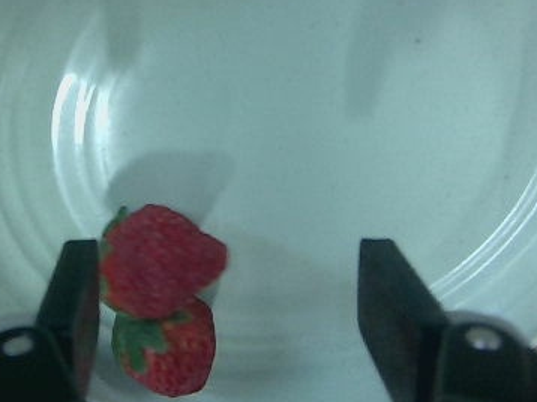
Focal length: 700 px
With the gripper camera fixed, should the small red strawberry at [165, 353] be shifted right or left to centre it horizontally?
right

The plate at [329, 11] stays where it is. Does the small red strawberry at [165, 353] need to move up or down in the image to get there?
up

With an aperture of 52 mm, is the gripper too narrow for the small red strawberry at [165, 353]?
no

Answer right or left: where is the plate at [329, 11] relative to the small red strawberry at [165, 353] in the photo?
right

